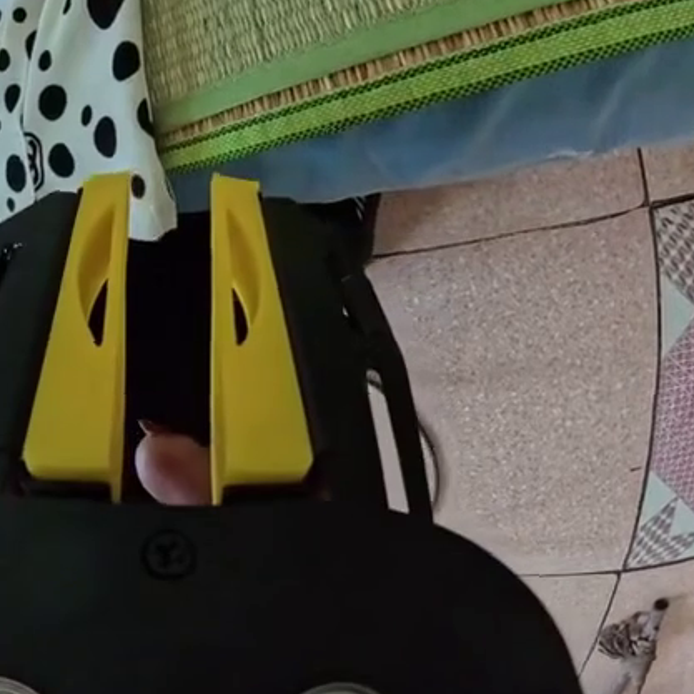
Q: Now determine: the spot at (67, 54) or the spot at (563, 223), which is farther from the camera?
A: the spot at (563, 223)
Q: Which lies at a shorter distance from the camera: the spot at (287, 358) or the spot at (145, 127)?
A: the spot at (287, 358)
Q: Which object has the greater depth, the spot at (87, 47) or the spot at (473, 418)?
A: the spot at (473, 418)
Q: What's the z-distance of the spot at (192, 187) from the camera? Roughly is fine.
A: 20 centimetres
